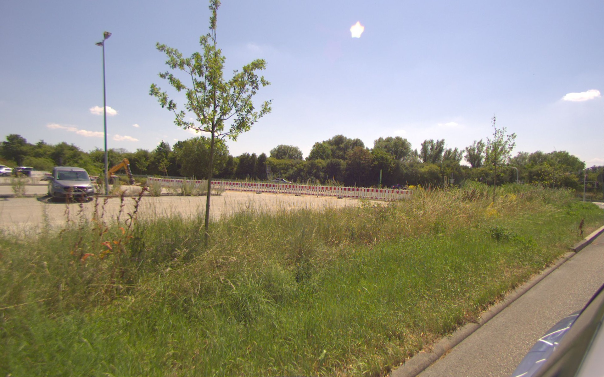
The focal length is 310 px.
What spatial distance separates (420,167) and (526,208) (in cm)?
6422

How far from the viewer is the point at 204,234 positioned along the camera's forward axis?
6.55 meters

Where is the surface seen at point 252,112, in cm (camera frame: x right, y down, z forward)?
(-76, -118, 526)

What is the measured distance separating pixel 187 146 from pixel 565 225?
154 ft

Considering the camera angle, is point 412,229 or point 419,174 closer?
point 412,229

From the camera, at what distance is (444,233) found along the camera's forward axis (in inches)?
268

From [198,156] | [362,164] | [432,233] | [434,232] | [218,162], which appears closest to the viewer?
[432,233]

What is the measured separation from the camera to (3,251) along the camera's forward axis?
14.4 feet

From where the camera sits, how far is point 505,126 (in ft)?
50.4

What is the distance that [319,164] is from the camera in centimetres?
7880

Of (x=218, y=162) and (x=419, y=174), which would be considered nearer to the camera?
(x=218, y=162)

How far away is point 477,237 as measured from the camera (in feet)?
23.7

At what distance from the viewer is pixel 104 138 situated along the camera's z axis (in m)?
21.0

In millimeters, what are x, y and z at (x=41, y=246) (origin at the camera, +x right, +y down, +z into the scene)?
(-3493, 810, 4259)

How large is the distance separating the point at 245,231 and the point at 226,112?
2.38 m

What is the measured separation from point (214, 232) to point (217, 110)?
105 inches

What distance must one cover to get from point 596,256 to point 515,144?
9.65 m

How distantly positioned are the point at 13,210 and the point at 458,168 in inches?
3245

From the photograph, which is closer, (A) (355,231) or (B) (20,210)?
(A) (355,231)

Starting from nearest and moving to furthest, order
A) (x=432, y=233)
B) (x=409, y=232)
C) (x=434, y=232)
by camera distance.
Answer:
(x=432, y=233), (x=409, y=232), (x=434, y=232)

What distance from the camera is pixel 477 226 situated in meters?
8.36

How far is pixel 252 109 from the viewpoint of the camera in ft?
16.9

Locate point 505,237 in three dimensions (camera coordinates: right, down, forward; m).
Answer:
(4.96, 1.21, 7.46)
